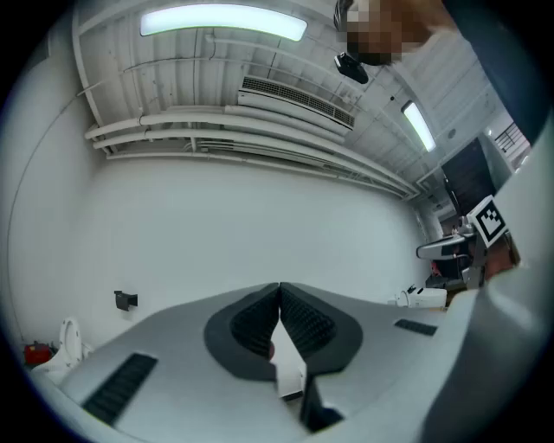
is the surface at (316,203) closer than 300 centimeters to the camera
Yep.

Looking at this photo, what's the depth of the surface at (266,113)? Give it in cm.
Close to 101 centimeters.

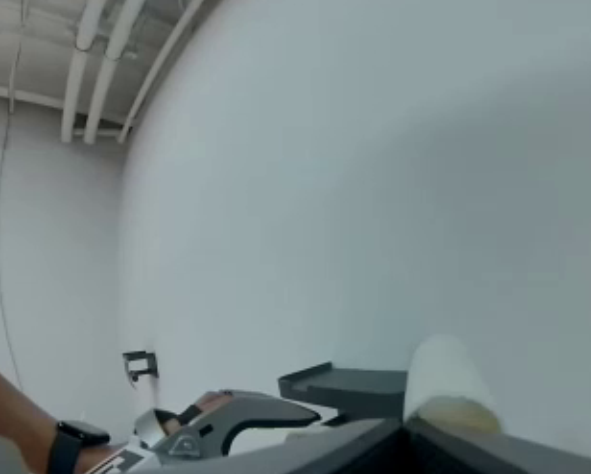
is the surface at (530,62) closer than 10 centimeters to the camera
Nope.

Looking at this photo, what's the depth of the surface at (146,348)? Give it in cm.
Close to 120 centimeters.

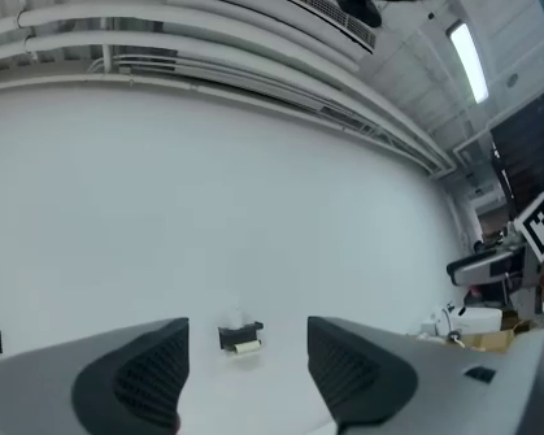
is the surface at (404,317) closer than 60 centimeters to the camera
Nope.

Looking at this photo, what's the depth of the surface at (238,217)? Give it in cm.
Close to 95 centimeters.

